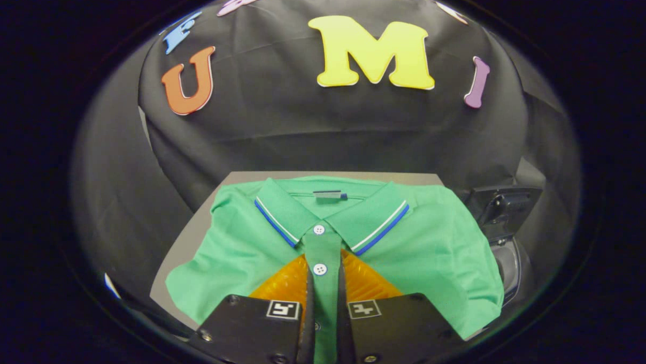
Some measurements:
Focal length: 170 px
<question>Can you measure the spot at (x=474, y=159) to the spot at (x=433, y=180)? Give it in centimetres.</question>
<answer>Roughly 67.5 centimetres</answer>
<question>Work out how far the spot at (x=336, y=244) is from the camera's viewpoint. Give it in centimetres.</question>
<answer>Roughly 13.8 centimetres</answer>
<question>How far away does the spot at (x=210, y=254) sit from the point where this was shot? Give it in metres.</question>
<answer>Roughly 0.132 metres</answer>
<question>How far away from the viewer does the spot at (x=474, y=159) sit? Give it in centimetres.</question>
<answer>Roughly 58.7 centimetres</answer>
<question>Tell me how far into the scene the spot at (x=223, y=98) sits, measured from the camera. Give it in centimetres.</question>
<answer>Roughly 44.1 centimetres</answer>
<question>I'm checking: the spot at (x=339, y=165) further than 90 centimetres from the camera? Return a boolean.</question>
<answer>False</answer>
